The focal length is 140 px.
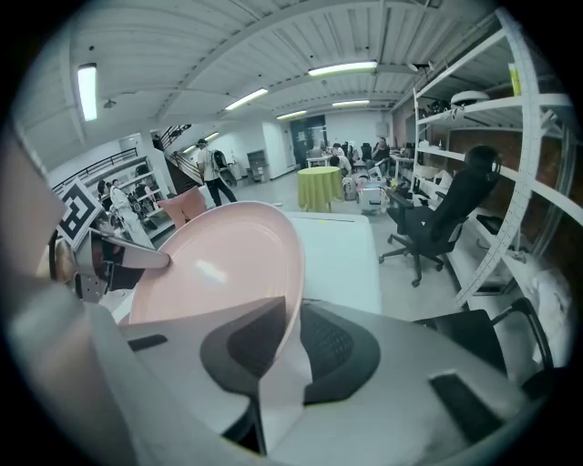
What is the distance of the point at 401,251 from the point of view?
1.096 meters

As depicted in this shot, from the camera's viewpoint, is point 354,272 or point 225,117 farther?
point 225,117

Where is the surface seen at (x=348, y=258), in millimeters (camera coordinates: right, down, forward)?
(131, 66, 293)

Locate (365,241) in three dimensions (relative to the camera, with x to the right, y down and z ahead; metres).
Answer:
(0.197, 0.031, 0.333)

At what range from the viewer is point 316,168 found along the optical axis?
1.957 metres

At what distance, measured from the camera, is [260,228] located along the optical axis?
15.4 cm

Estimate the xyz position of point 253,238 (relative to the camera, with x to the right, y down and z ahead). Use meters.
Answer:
(-0.042, 0.010, 0.154)

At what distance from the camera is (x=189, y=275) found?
0.144 meters

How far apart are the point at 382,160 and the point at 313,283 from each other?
4006 millimetres

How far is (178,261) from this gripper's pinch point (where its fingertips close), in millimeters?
159

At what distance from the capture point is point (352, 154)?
463.5 cm

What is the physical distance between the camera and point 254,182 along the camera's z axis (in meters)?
5.752

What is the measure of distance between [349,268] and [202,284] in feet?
0.864

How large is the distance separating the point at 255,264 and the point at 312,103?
6122mm

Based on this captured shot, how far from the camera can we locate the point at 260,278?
0.435 ft

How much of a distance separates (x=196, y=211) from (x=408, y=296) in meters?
2.778

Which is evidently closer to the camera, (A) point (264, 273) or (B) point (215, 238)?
(A) point (264, 273)

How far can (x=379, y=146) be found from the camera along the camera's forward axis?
3138 mm

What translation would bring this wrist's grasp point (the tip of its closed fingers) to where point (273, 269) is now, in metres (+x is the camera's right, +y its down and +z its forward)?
(-0.010, -0.014, 0.025)

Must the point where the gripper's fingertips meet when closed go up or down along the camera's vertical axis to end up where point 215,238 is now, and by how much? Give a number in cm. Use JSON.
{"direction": "up", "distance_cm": 4.1}

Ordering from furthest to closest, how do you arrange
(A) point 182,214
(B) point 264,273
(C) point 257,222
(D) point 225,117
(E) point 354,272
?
(D) point 225,117 → (A) point 182,214 → (E) point 354,272 → (C) point 257,222 → (B) point 264,273

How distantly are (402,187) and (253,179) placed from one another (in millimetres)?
5401

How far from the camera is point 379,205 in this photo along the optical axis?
1801 millimetres

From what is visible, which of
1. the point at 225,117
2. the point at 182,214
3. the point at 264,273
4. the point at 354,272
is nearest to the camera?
the point at 264,273

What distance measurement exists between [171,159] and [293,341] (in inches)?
355.75

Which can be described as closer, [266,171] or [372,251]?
[372,251]

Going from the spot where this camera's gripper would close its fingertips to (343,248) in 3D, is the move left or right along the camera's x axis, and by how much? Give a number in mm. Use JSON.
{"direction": "right", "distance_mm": 139}
